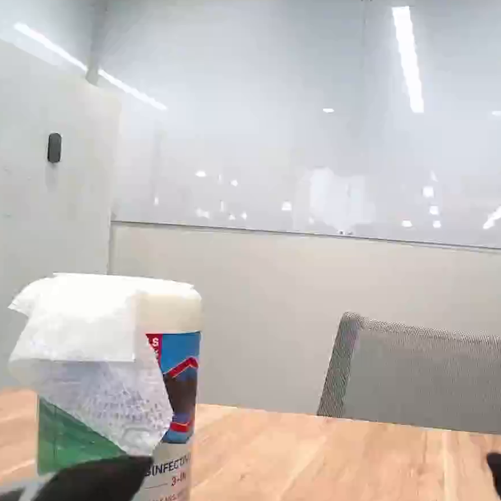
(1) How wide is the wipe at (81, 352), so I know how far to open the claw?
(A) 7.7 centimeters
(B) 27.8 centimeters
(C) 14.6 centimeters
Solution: A
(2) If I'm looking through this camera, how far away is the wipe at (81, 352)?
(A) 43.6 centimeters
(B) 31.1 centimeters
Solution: B
